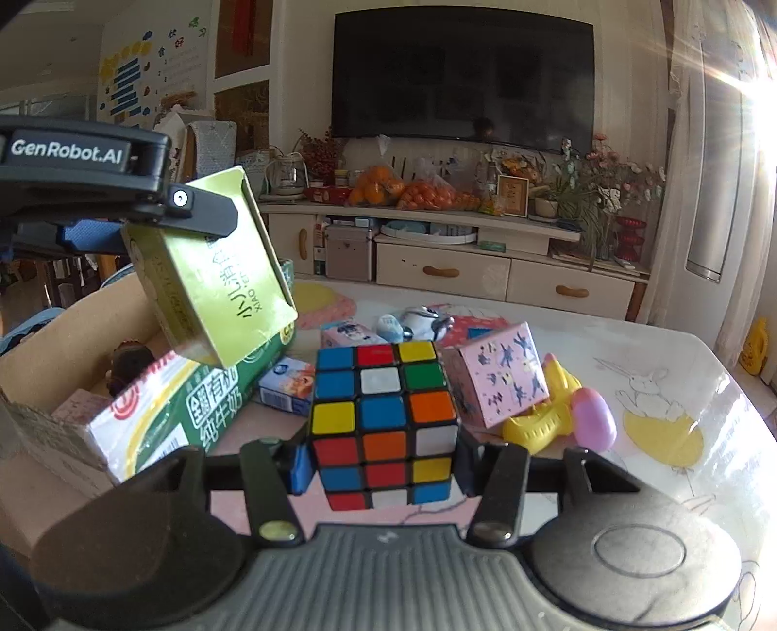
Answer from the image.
### Determine the physical width of the puzzle cube near (383, 418). Measure in inches.
1.7 inches

### Estimate how far the pale table near (679, 378) lies from the small blue-and-white box near (286, 389) in the physical scene. Measure in inches.
18.7 inches

### Estimate the real-world distance between the yellow toy near (543, 418) and the green-and-white milk pack near (185, 418). Measure in inches.
10.8 inches

### Distance of the pink patterned box near (499, 373) from the lens in inches?
10.5 inches

